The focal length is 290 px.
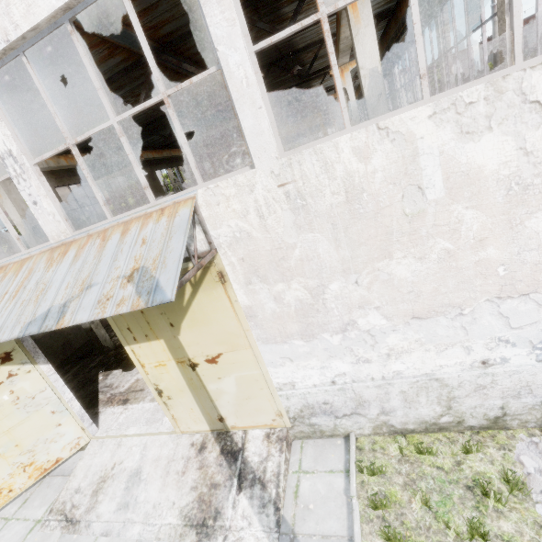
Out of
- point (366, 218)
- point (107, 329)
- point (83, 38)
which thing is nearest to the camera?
point (366, 218)

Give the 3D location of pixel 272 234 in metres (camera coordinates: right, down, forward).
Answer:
(0.02, -0.54, 4.48)

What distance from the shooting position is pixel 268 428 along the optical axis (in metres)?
6.18

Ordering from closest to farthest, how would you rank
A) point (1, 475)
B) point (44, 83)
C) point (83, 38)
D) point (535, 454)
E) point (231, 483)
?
point (535, 454)
point (231, 483)
point (1, 475)
point (83, 38)
point (44, 83)

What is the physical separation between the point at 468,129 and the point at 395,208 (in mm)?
1134

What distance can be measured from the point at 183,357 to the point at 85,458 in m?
4.45

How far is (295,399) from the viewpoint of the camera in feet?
18.8

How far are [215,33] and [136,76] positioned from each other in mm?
10398

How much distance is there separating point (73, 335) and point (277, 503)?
13.6m

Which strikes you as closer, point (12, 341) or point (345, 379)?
point (345, 379)

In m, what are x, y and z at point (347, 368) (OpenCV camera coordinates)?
(1.36, 1.74, 5.19)

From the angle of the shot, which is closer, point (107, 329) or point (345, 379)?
point (345, 379)

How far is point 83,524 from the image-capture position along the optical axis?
589cm

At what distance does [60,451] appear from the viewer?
23.6 ft

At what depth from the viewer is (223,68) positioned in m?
3.74

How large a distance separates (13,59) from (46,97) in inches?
25.3

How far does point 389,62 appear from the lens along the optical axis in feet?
57.0

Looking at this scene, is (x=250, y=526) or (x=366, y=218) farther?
(x=250, y=526)

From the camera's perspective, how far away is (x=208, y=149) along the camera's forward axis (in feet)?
92.0

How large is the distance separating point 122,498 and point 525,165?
9.00 metres

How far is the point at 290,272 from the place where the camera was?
15.3 feet

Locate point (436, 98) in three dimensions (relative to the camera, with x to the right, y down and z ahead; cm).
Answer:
(197, -204, 360)

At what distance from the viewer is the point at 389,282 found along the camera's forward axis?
14.5 ft
